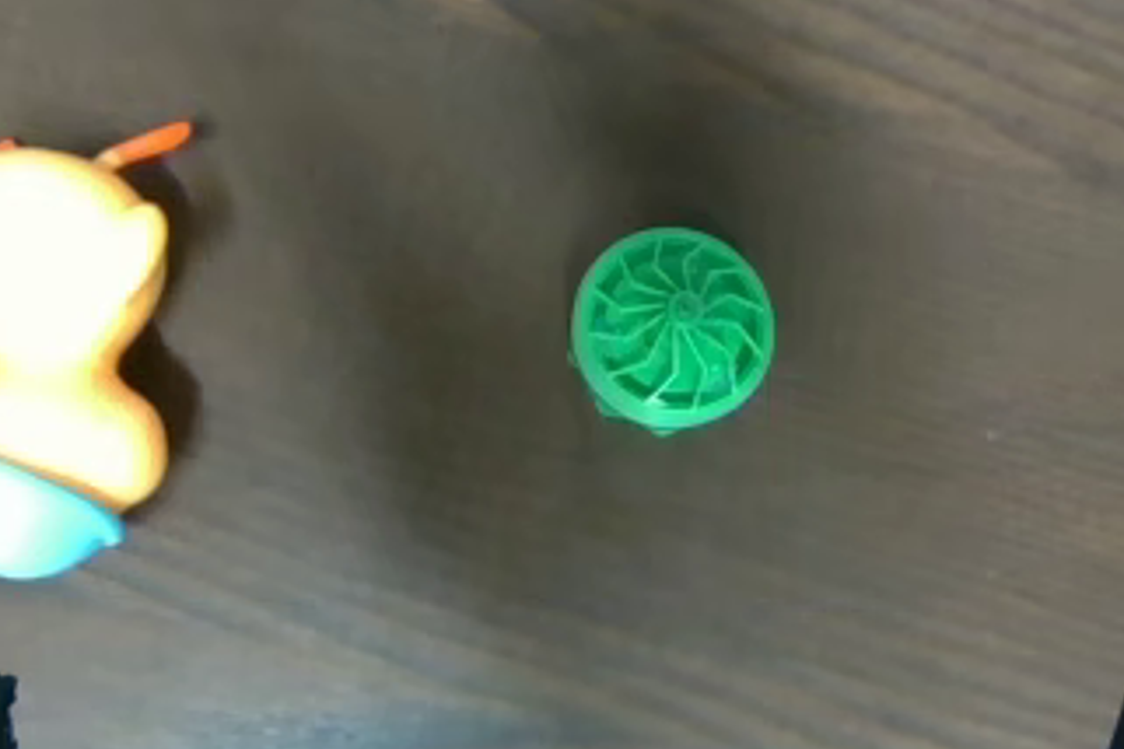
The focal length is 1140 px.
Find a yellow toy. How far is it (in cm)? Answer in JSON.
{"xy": [29, 460], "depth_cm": 25.1}
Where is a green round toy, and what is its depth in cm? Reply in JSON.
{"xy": [674, 309], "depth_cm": 28.6}
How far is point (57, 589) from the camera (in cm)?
28.4
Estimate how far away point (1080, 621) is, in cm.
30.3
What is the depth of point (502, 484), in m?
0.300
